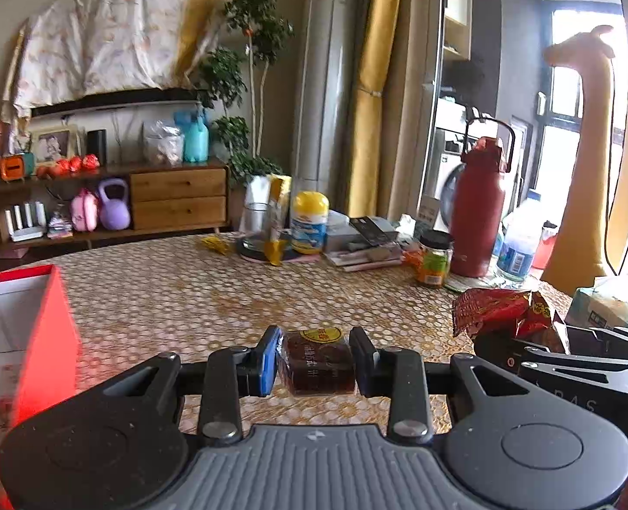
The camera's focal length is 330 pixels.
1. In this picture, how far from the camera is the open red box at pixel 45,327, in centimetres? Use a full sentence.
The open red box at pixel 45,327 lies at roughly 19.2 cm from the camera.
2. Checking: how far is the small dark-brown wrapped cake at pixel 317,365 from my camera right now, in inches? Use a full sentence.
The camera is separated from the small dark-brown wrapped cake at pixel 317,365 by 4.9 in.
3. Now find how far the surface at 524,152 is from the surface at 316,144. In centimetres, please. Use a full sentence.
As the crow flies, the surface at 316,144 to the surface at 524,152 is 175.3 cm.
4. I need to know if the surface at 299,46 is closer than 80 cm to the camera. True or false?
false
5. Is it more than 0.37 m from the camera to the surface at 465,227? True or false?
true
